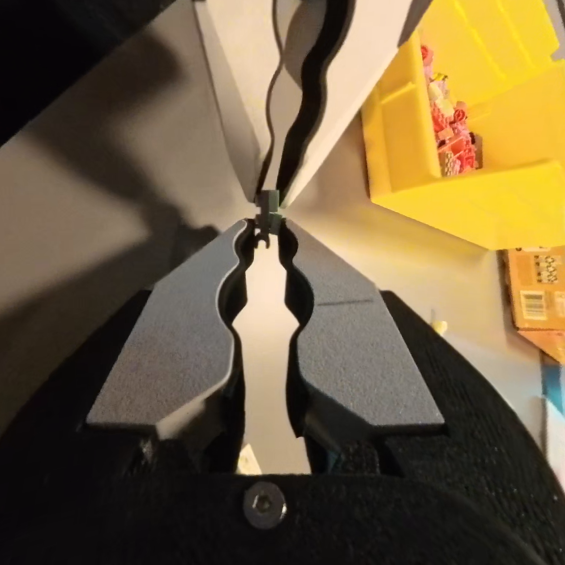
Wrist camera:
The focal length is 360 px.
Operator: Tell me the distance from the viewpoint to the spot at (x=166, y=126).
Robot: Roughly 14.1 cm.
Operator: Tell me the distance from the viewpoint to the spot at (x=157, y=38).
Robot: Roughly 14.3 cm.
Operator: Tell me the distance from the viewpoint to the spot at (x=232, y=53).
Robot: Roughly 9.6 cm.
Operator: Tell me the distance from the viewpoint to the spot at (x=281, y=290).
Robot: Roughly 17.6 cm.
Operator: Tell me the distance from the viewpoint to the spot at (x=262, y=22).
Robot: Roughly 9.4 cm.
Operator: Tell me the distance from the viewpoint to the spot at (x=445, y=551).
Robot: Roughly 5.0 cm.
Operator: What is the depth value of the spot at (x=141, y=231)?
Robot: It's 12.8 cm away.
